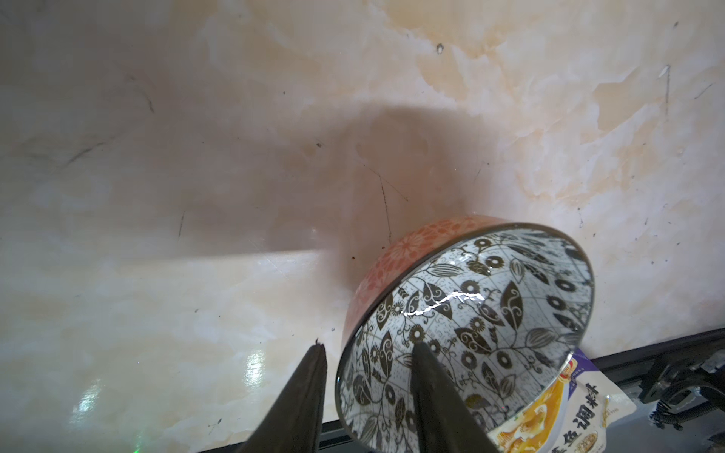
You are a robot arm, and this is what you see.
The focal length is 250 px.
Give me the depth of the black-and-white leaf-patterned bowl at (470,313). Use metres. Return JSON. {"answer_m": 0.148}
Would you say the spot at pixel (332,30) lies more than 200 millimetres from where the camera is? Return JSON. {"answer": false}
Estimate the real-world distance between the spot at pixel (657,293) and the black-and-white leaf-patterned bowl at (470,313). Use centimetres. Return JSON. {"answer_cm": 23.6}
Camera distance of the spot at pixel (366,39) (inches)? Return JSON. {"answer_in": 4.1}
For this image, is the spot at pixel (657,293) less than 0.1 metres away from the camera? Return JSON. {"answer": false}
